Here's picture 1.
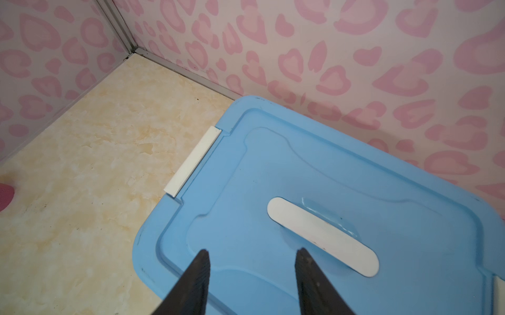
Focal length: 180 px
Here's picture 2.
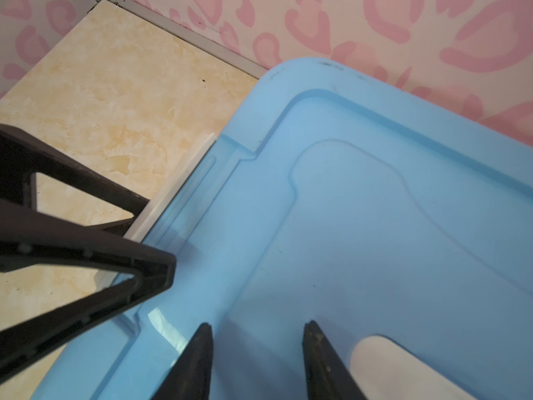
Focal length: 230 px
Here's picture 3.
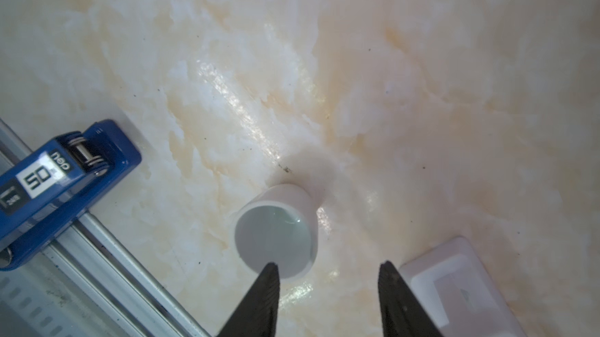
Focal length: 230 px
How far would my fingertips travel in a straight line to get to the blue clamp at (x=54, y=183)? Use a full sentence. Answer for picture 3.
The straight-line distance between the gripper tips and the blue clamp at (x=54, y=183) is 147 mm.
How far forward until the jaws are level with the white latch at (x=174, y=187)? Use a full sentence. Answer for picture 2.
Measured along the approach axis, the fingertips are short of the white latch at (x=174, y=187) by 48 mm.
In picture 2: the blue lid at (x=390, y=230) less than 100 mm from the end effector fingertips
Yes.
